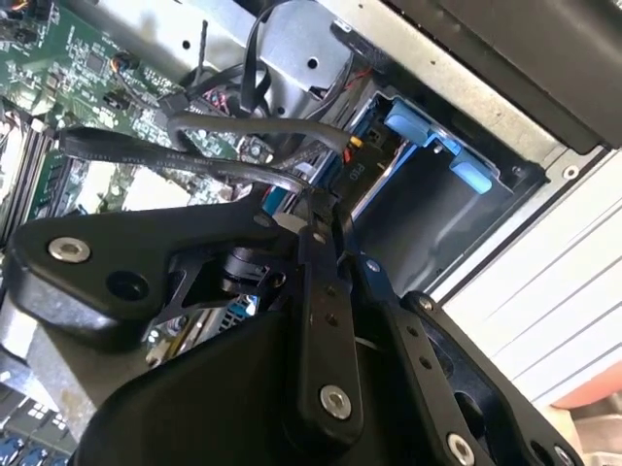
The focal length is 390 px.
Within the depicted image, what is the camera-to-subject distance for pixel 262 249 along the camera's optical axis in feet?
0.348

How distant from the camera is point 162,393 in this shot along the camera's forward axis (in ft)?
0.195

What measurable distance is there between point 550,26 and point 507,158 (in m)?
0.045

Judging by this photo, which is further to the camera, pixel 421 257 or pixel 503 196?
pixel 421 257

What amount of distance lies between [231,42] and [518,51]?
0.692 feet

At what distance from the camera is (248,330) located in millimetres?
80

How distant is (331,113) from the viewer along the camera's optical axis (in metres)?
0.200

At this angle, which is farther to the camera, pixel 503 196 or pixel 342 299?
pixel 503 196

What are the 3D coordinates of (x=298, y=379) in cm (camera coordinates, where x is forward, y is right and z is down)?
(6.5, -0.2, 2.5)

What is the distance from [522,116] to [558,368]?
0.357 metres

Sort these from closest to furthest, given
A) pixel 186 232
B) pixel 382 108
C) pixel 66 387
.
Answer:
pixel 66 387 → pixel 186 232 → pixel 382 108

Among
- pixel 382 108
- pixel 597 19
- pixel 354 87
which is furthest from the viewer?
pixel 354 87

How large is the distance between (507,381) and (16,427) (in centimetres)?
37.8

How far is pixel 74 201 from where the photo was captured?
1.080 feet

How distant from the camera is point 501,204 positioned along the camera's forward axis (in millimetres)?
154

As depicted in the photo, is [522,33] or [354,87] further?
[354,87]

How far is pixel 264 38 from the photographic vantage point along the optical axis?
18.5cm

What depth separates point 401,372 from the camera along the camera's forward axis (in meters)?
0.077

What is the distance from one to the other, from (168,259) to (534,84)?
0.118 meters

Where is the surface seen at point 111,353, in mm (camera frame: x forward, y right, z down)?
(67, -35, 21)

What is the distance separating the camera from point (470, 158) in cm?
14.4

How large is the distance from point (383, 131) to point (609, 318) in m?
0.337

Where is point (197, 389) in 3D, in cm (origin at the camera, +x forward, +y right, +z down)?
(6.3, -1.8, 2.6)
